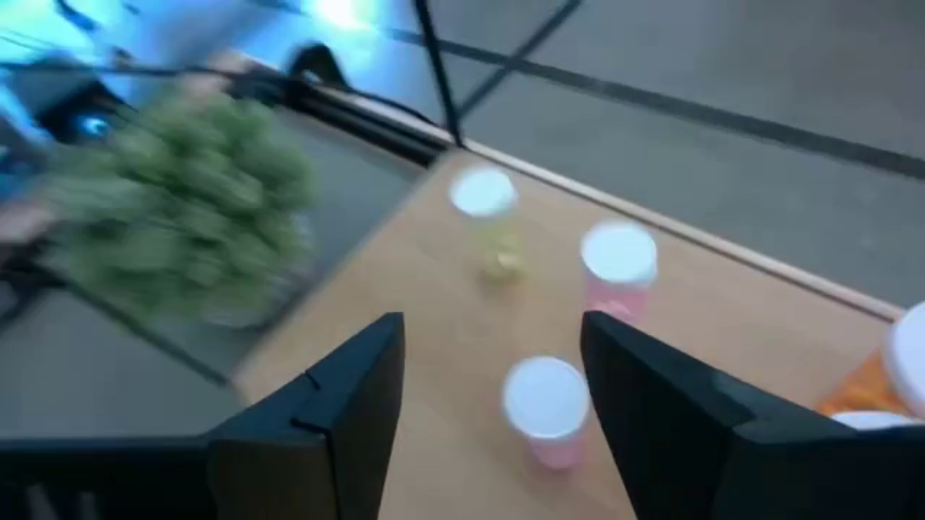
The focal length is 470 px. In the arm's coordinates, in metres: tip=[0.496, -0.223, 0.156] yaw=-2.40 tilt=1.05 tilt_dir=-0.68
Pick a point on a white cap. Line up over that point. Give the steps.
White cap: pixel (547, 399)
Where the gripper would land: (528, 414)
Error right in the image ~ 0.006 m
Error up in the image ~ 0.004 m
Image right, in the arm's axes = (cos(yaw), sin(yaw)) = (cos(-2.40), sin(-2.40)) = (-0.737, -0.675)
Image up, in the arm's axes = (-sin(yaw), cos(yaw)) = (0.675, -0.737)
Move = error right * image right + error up * image up = 0.006 * (-0.737, -0.675) + 0.004 * (0.675, -0.737) = (-0.002, -0.007) m
New position = tip + move = (0.496, -0.223) + (-0.002, -0.007) = (0.494, -0.230) m
Distance to move = sqrt((-0.002)**2 + (-0.007)**2) = 0.007 m
Lined up before the move (within 0.02 m)? 0.007 < 0.02, so yes
